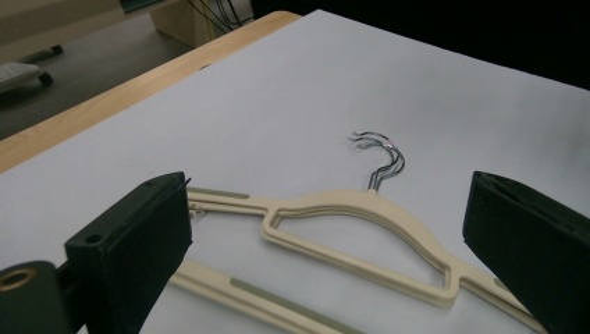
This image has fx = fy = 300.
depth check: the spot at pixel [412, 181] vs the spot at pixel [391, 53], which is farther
spot at pixel [391, 53]
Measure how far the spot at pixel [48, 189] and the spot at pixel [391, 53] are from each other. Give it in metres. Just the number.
0.471
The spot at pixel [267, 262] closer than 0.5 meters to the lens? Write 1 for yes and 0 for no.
1
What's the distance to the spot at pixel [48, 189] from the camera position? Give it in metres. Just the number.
0.296
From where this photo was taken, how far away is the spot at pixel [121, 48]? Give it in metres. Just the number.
1.732
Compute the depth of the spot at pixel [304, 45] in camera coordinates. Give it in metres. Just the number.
0.485
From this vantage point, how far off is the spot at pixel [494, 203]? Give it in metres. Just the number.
0.078
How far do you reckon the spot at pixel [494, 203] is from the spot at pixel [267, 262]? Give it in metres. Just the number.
0.193
